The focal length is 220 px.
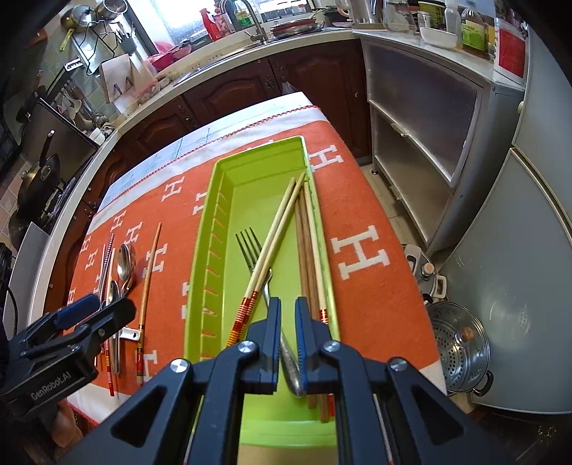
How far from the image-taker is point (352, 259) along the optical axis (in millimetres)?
193

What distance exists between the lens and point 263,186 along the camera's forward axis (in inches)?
10.80

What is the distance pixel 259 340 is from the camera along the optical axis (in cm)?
8.6

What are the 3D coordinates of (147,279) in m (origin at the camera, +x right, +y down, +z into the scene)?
(-0.190, 0.046, 0.252)

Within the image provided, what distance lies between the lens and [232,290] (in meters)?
0.211

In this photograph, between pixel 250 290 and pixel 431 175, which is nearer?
pixel 250 290

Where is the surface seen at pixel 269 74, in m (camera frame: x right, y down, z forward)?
(-0.067, -0.660, 0.647)

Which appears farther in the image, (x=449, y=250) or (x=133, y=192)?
(x=449, y=250)

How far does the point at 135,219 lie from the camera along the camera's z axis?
347 millimetres

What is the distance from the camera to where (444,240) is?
620mm

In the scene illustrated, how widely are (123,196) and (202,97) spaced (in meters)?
0.533

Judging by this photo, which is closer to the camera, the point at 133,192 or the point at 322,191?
the point at 322,191

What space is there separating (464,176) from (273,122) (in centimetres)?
46.1

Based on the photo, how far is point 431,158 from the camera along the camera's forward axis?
1.578ft

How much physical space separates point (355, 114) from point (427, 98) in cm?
50.3

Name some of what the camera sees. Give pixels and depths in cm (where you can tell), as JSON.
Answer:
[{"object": "floor", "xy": [464, 403]}, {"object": "sink", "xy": [226, 56]}, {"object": "fork", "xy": [250, 246], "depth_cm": 23.2}, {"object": "lime green tray", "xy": [222, 214], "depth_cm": 24.7}, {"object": "grey cabinet", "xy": [429, 142], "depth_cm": 47.8}]

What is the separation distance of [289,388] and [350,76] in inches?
39.74

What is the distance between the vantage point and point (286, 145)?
9.75 inches
